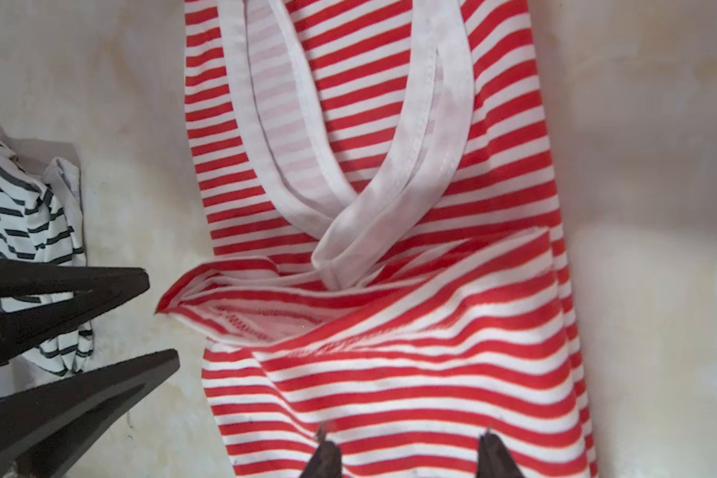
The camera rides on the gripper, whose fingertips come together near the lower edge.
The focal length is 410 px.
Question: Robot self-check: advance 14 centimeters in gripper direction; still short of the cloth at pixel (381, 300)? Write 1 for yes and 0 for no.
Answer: 0

